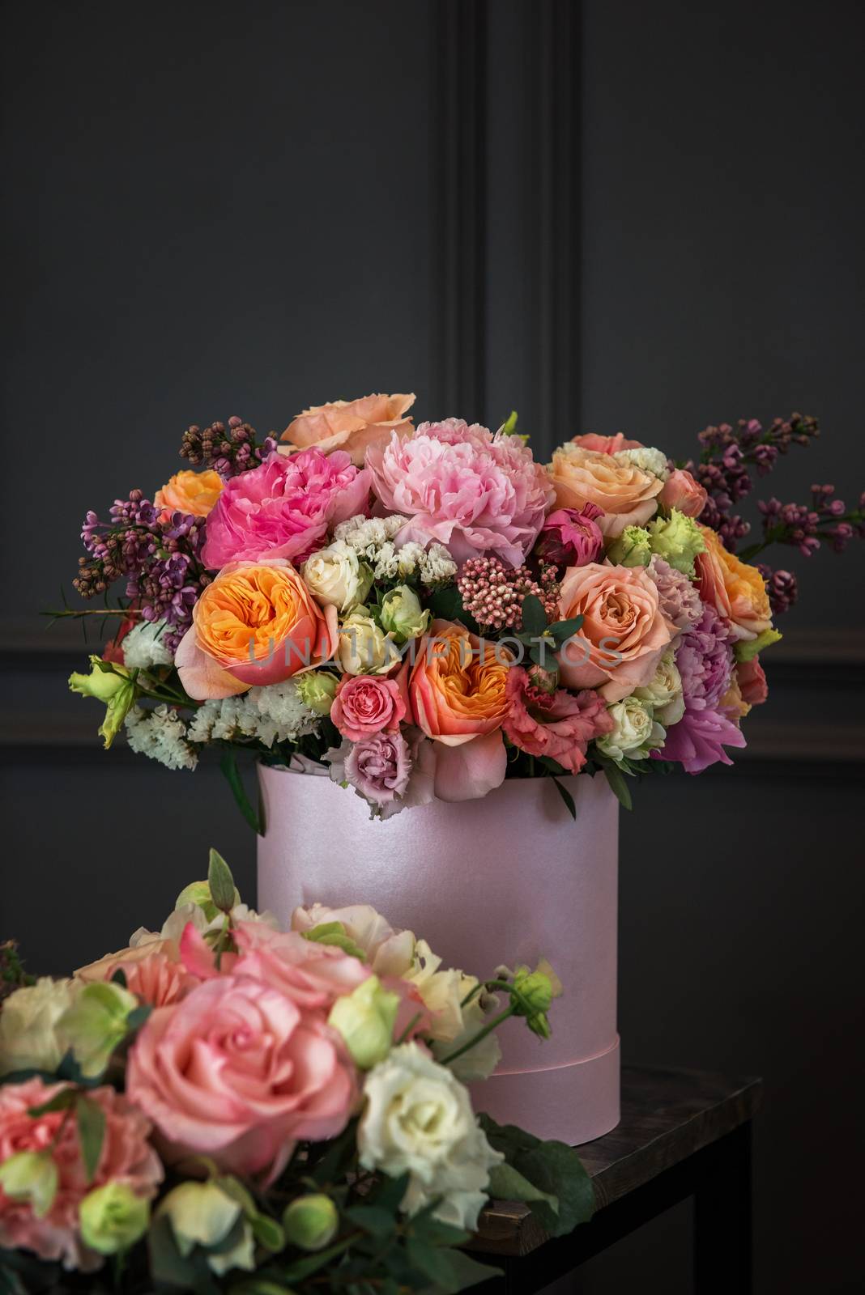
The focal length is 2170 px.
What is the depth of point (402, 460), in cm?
118.4
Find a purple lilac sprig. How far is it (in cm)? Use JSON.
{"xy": [147, 561], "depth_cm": 121.1}
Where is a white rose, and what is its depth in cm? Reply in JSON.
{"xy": [426, 1136], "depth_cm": 92.0}
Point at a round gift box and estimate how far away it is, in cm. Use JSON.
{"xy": [480, 916], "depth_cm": 119.8}
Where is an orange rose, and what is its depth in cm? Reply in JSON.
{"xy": [461, 709], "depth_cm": 113.1}
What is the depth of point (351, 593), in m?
1.153
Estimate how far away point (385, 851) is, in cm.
120.4
